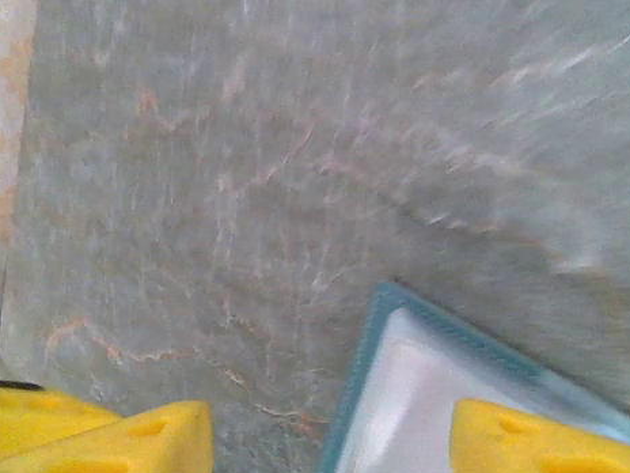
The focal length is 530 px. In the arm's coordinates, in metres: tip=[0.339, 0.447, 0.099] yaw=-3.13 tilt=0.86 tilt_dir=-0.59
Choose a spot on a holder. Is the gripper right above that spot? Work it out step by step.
Holder: pixel (405, 446)
Where the gripper would land: (519, 347)
Error right in the picture ≈ -0.035 m
Error up in the picture ≈ -0.037 m
Picture right, in the arm's axes = (cos(yaw), sin(yaw)) = (cos(-3.13), sin(-3.13)) = (-1.000, -0.012)
Picture up, in the arm's axes = (-sin(yaw), cos(yaw)) = (0.012, -1.000)
Move = error right * picture right + error up * picture up = -0.035 * (-1.000, -0.012) + (-0.037) * (0.012, -1.000) = (0.035, 0.037) m
Goal = tip + move = (0.339, 0.447) + (0.035, 0.037) = (0.374, 0.484) m
Length of the move = sqrt(0.035^2 + 0.037^2) = 0.051 m
Lined up (within 0.02 m)? 0.051 >= 0.02, so no
